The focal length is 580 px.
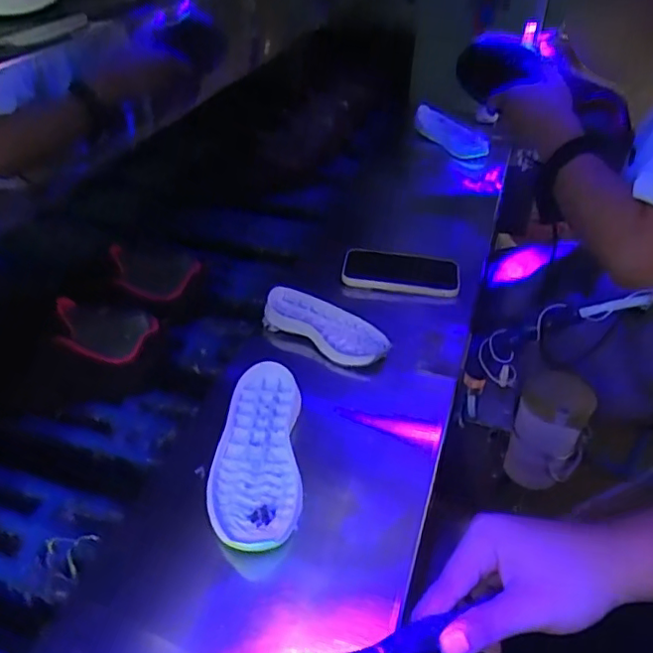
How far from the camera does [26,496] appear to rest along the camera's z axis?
54.9 cm

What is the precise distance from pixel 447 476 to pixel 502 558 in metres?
0.343

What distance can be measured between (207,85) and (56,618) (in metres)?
0.877

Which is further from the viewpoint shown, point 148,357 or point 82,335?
point 148,357

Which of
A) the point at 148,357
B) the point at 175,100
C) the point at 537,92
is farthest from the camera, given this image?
the point at 175,100

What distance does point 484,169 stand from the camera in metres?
1.026

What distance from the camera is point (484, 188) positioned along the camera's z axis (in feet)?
3.255

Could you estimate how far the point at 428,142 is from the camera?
3.777ft

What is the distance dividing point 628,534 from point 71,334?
53.4 centimetres

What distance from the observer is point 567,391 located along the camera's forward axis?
65.6 centimetres

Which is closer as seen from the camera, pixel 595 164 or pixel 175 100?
pixel 595 164

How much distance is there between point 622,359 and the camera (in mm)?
776

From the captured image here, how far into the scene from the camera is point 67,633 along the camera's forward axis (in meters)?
0.457

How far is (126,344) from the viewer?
62.5cm

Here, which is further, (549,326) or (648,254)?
(648,254)

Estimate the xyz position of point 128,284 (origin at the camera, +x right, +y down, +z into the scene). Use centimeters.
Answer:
(-24.0, -5.1, 69.8)

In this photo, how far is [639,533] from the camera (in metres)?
0.362

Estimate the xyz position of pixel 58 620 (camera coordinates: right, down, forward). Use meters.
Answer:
(-0.216, 0.236, 0.462)

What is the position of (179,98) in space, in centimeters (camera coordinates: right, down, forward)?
(-27.7, -42.8, 108.0)

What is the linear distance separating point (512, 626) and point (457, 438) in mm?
317

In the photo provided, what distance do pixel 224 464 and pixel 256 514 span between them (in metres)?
0.067

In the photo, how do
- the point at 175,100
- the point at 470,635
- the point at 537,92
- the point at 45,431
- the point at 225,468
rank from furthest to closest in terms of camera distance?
1. the point at 175,100
2. the point at 537,92
3. the point at 45,431
4. the point at 225,468
5. the point at 470,635

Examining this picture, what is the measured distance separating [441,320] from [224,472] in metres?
0.329
